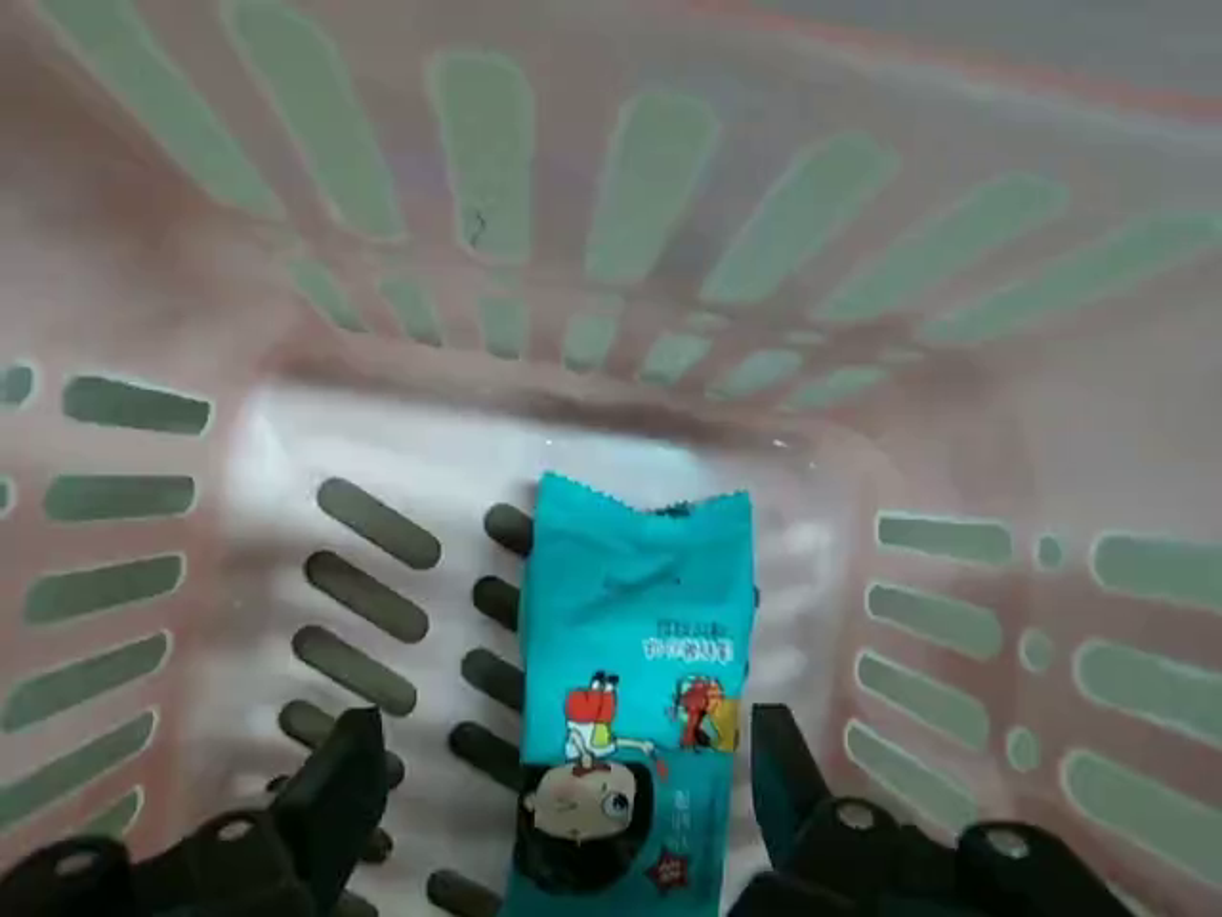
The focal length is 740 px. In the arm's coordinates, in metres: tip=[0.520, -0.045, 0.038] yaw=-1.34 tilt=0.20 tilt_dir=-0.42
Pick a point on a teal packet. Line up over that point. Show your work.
Teal packet: at (638, 600)
Where the gripper would land: (573, 720)
Error right in the picture ≈ 0.014 m
Error up in the picture ≈ 0.025 m
Picture right, in the arm's axes = (cos(yaw), sin(yaw)) = (cos(-1.34), sin(-1.34)) = (0.229, -0.973)
Picture up, in the arm's axes = (-sin(yaw), cos(yaw)) = (0.973, 0.229)
Move = error right · picture right + error up · picture up = 0.014 · (0.229, -0.973) + 0.025 · (0.973, 0.229) = (0.028, -0.008) m
Goal = tip + move = (0.520, -0.045) + (0.028, -0.008) = (0.548, -0.053) m
Distance to move = √(0.028² + (-0.008)²) = 0.029 m
Lined up before the move (within 0.02 m)? 0.029 ≥ 0.02, so no
